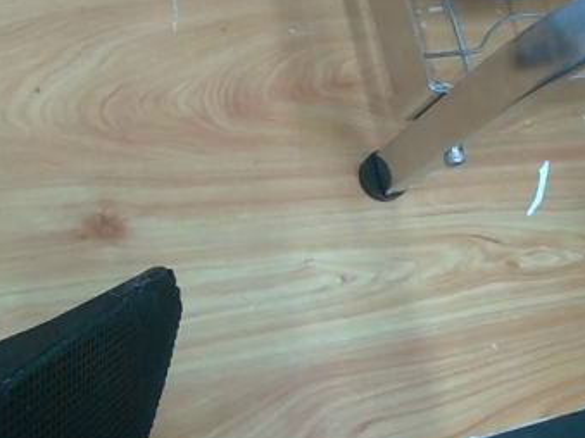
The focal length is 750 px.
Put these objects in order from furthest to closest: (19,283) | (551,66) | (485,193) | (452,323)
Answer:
(485,193) > (452,323) > (19,283) > (551,66)

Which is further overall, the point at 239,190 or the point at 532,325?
the point at 532,325

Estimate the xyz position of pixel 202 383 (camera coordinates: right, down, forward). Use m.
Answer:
(-0.034, 0.064, 0.300)

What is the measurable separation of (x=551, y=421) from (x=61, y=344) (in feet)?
0.962

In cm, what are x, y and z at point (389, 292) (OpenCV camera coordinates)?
(4.4, 3.2, 33.0)

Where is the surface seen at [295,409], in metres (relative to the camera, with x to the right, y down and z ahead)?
(0.002, 0.077, 0.307)

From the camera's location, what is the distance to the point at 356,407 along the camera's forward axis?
0.313 metres

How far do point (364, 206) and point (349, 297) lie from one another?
0.042m

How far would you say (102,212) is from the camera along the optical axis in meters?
0.306

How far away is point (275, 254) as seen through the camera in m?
0.320

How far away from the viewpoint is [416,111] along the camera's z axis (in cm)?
29.8

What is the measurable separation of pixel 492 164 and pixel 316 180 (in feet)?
0.305

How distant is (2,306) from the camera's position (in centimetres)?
28.8

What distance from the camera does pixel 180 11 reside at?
1.102 ft

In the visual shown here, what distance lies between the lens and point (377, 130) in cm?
34.8

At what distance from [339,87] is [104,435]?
251 millimetres

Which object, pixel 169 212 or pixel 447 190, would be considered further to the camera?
pixel 447 190

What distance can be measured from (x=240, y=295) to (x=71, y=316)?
0.631 feet

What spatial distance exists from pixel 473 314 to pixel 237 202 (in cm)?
11.9

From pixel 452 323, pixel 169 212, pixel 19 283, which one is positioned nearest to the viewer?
pixel 19 283

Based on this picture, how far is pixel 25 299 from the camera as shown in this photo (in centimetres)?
29.1

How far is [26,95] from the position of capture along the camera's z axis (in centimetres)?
30.9

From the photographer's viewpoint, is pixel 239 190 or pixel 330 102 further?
pixel 330 102
